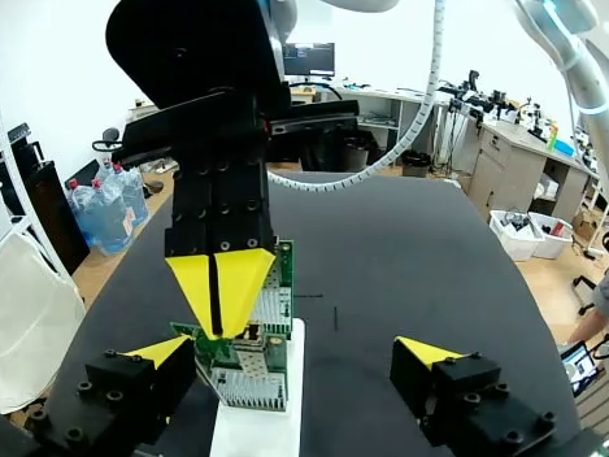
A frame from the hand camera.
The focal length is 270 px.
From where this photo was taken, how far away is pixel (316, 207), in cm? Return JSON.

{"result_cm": 51.9}

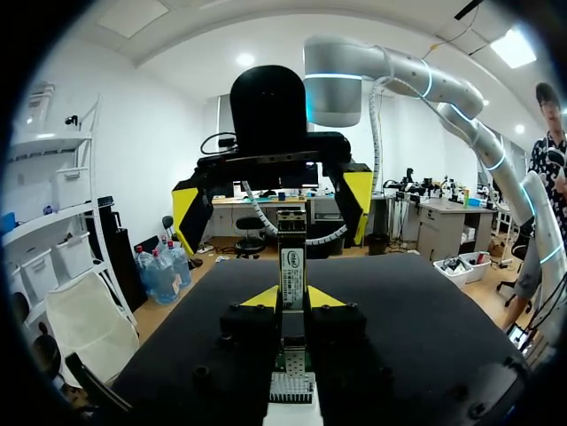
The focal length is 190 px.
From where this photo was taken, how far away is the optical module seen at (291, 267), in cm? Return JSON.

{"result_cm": 11.8}

